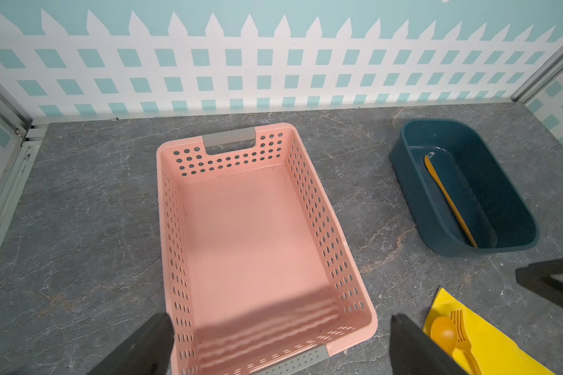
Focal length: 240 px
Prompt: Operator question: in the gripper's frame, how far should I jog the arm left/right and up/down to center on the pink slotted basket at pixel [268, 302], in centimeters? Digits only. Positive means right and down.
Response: (-1.2, 18.6)

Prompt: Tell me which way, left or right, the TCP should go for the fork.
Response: right

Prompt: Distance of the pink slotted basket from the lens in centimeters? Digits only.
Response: 32.8

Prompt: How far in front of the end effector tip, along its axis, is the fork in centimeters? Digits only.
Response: 13.9

